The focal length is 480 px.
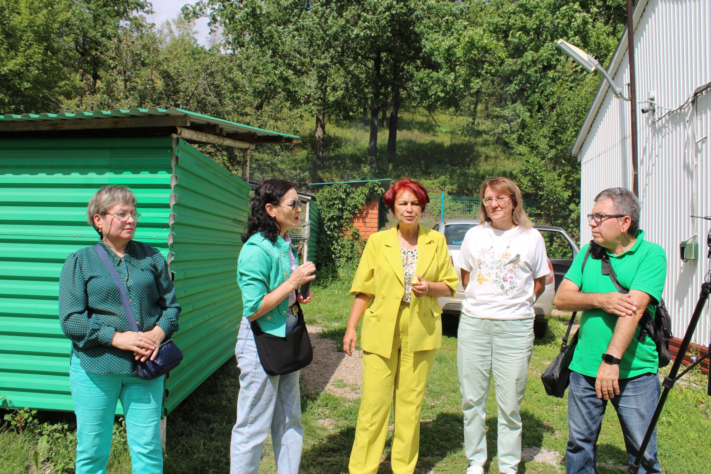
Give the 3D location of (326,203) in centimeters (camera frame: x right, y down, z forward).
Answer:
(-78, -91, 1295)

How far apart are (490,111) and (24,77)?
2543 cm

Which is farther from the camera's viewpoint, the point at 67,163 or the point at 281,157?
the point at 281,157

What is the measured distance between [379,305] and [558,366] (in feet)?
3.63

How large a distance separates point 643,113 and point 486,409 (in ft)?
19.5

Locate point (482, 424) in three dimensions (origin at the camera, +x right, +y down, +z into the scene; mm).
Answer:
(868, 1280, 3270)

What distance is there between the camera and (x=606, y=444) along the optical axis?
393 centimetres

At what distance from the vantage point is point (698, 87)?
18.7 feet

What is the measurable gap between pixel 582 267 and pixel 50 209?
3650mm

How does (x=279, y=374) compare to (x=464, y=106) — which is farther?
(x=464, y=106)

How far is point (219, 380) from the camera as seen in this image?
5020 mm

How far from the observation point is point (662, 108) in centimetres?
691

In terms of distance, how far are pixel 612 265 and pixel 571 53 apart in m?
6.61

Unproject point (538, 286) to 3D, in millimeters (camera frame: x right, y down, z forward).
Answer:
(1273, 346, 3330)

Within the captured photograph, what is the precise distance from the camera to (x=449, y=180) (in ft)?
87.2

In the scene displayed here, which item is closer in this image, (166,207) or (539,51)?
(166,207)

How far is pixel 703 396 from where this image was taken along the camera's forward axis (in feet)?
15.7

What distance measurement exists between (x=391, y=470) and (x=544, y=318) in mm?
4692

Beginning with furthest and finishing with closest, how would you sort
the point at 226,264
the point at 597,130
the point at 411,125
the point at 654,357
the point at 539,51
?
the point at 411,125 > the point at 539,51 > the point at 597,130 > the point at 226,264 > the point at 654,357

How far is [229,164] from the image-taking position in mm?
11406

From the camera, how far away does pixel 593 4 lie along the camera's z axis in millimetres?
24031

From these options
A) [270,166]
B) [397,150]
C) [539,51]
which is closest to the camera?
[270,166]

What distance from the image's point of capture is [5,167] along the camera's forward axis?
3.62 meters
